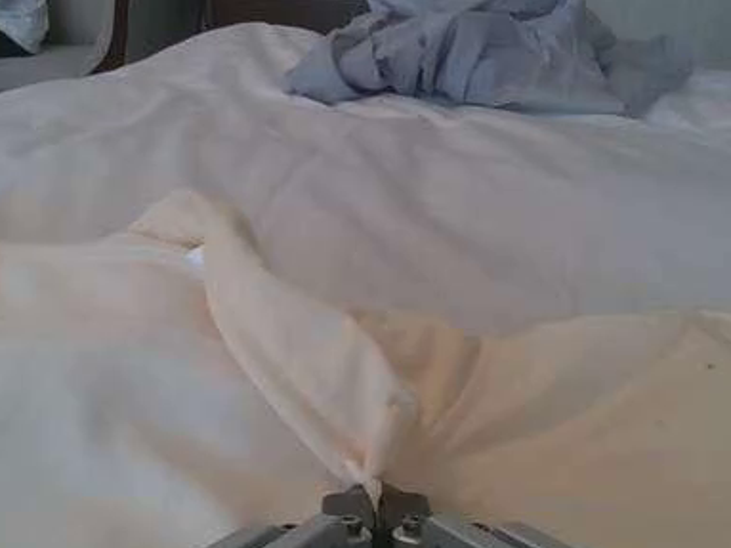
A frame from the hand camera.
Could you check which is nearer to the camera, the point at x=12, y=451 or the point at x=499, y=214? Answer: Measured from the camera, the closer of the point at x=12, y=451 and the point at x=499, y=214 is the point at x=12, y=451.
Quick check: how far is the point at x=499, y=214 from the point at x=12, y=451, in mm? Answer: The distance from the point at x=499, y=214 to the point at x=12, y=451 is 343 millimeters.
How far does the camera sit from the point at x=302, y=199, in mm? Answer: Along the camera's viewing axis, the point at x=302, y=199 is 483 millimeters out.
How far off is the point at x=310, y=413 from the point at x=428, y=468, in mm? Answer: Measured in 3D, the distance from the point at x=428, y=468 to the point at x=310, y=413 is 50 millimeters.
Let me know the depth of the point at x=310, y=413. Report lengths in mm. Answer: The point at x=310, y=413 has a depth from the camera of 215 millimeters.
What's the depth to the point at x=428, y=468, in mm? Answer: The camera is separated from the point at x=428, y=468 by 241 millimeters.
